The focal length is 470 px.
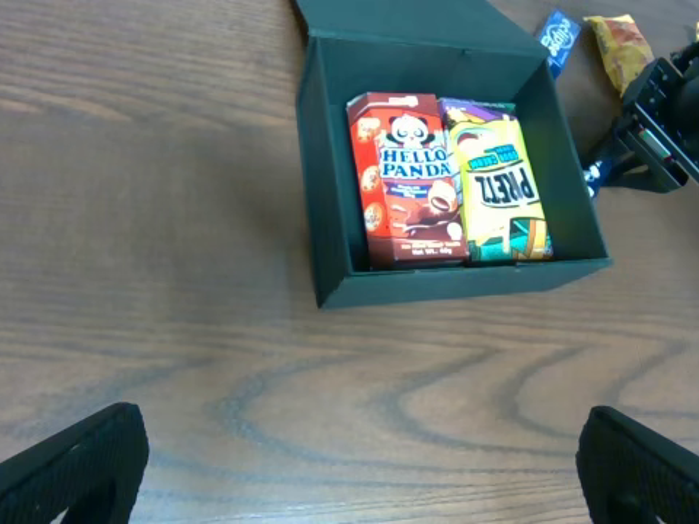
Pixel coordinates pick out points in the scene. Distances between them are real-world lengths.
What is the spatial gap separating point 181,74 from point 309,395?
27.5 cm

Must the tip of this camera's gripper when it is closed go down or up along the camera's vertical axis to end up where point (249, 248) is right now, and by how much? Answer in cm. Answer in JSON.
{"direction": "up", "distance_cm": 4.4}

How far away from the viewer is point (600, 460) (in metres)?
0.086

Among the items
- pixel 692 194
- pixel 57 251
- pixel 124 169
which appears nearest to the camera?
pixel 57 251

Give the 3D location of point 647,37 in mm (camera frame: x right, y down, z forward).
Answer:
(359, -271, 557)

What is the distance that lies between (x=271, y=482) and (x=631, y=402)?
0.300 meters

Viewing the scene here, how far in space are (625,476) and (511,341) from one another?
0.316 meters

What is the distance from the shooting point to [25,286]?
0.310 metres

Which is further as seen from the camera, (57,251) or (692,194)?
(692,194)

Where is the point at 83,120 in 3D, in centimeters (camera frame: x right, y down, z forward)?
(-19.9, -10.6, 35.5)

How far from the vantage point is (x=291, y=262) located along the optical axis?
0.358 meters

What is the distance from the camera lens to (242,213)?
14.22 inches

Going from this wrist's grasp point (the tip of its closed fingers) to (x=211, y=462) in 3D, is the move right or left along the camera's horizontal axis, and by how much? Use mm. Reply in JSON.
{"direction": "left", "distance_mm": 89}

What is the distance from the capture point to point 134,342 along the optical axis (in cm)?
31.4

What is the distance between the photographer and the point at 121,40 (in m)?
0.385

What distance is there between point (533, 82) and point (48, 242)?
1.299 ft

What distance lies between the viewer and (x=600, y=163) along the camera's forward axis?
1.408ft

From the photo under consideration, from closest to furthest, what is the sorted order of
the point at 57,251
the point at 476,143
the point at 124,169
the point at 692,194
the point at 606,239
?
the point at 57,251, the point at 124,169, the point at 476,143, the point at 606,239, the point at 692,194

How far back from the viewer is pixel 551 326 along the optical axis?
0.394 m

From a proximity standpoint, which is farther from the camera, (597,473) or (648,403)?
(648,403)

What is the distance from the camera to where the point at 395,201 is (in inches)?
13.51

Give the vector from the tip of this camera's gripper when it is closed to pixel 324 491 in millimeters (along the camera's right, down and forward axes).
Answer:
(-18, 118, 217)

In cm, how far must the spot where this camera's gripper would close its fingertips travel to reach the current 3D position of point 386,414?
25.5

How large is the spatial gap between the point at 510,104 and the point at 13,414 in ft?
1.448

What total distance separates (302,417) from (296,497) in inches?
1.97

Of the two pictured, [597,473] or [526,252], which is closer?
[597,473]

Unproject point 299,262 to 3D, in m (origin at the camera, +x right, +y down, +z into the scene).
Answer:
(-0.038, 0.001, 0.359)
